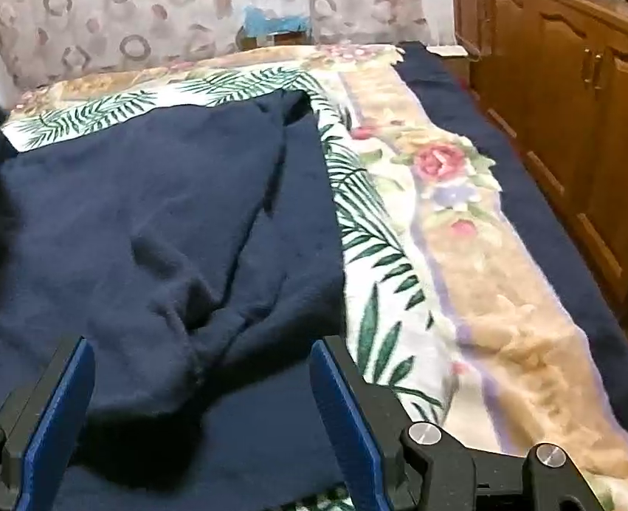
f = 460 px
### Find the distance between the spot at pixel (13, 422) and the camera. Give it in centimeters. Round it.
~7 cm

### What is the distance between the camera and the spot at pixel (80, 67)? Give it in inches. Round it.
~76 in

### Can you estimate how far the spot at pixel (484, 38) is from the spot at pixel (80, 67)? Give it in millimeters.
~1902 mm

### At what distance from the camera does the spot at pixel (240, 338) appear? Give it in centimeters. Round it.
~19 cm

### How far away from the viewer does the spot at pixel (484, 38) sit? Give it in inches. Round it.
~66 in

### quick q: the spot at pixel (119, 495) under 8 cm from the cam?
no

